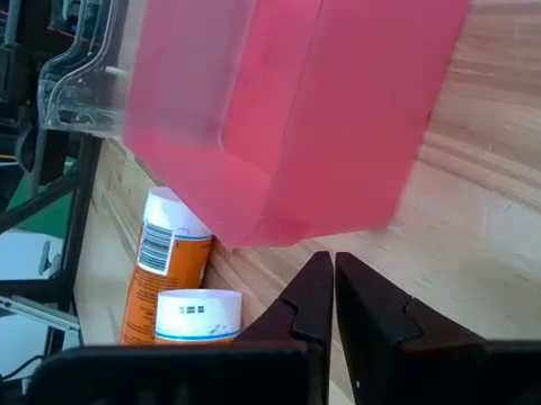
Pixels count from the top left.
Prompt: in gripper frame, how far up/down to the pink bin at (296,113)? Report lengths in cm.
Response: up by 4.3 cm

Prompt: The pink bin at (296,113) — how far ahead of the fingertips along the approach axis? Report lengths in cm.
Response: around 1.5 cm

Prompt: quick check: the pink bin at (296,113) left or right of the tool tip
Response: left

